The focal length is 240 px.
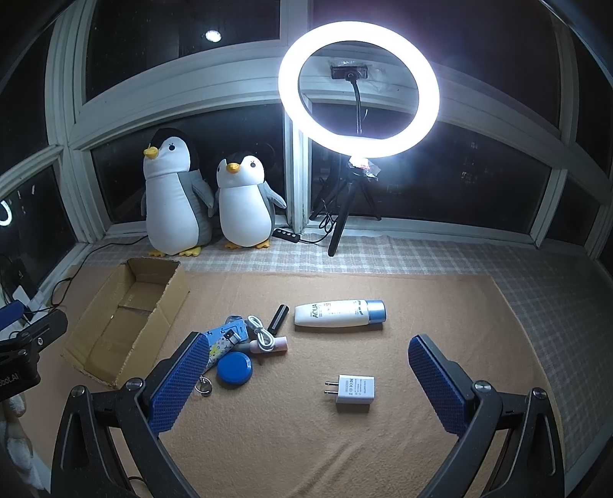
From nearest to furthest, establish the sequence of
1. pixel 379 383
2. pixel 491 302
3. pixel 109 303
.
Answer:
1. pixel 379 383
2. pixel 109 303
3. pixel 491 302

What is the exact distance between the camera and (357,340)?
0.347 m

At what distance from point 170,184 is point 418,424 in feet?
2.009

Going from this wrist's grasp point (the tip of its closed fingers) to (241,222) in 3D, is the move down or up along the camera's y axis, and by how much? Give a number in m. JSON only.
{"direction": "up", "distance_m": 0.128}

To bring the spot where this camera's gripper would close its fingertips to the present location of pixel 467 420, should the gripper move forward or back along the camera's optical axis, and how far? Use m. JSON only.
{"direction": "back", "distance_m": 0.077}

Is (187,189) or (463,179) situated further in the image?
(463,179)

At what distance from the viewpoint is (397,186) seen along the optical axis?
0.555 meters

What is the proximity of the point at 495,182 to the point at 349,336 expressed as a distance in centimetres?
63.0

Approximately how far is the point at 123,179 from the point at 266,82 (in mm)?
523

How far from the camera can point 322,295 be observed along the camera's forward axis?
0.423 meters

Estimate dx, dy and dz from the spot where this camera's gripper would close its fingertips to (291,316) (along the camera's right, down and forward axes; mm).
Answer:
(-28, 46, 255)

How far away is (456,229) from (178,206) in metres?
0.740

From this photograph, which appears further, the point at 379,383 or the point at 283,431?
the point at 379,383

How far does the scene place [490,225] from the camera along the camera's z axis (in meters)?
0.597

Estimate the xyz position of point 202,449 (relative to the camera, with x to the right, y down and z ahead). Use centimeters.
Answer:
(-13.0, 22.8, 20.6)

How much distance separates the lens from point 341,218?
0.484m

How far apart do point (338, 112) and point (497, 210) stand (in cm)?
58.1

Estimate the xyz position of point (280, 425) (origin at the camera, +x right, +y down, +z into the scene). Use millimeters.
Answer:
(-34, 198, 244)

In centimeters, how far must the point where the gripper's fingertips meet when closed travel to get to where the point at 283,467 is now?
21.2

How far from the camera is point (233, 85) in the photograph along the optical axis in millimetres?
354

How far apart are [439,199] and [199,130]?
2.140 ft

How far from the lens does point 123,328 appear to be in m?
0.333

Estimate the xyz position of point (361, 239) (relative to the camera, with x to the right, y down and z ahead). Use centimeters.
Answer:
(13.2, -6.6, 57.0)

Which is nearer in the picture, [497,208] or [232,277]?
[232,277]

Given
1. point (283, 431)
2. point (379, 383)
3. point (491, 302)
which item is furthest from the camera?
point (491, 302)

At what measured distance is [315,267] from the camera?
486 millimetres

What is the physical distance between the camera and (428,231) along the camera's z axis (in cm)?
60.0
